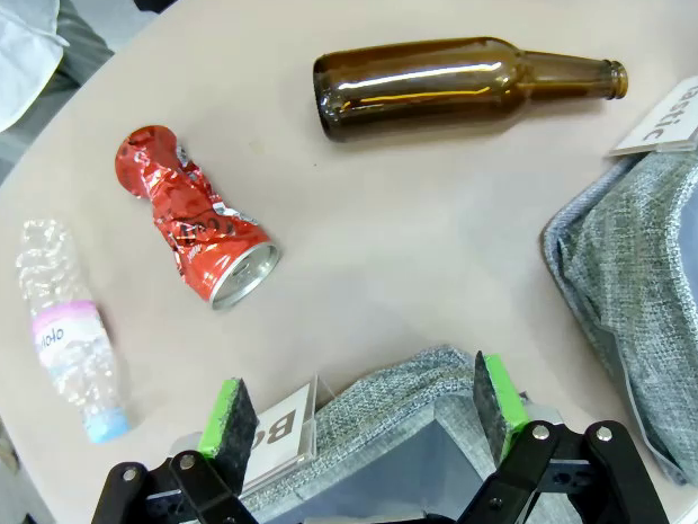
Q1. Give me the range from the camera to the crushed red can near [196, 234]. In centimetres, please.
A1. 21

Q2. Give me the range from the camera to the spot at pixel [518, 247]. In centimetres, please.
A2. 23

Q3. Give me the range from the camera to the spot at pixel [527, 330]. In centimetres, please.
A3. 23

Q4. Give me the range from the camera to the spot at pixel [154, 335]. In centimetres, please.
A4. 26

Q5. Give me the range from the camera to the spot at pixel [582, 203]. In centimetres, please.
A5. 23

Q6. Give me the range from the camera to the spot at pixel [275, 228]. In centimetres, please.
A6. 26

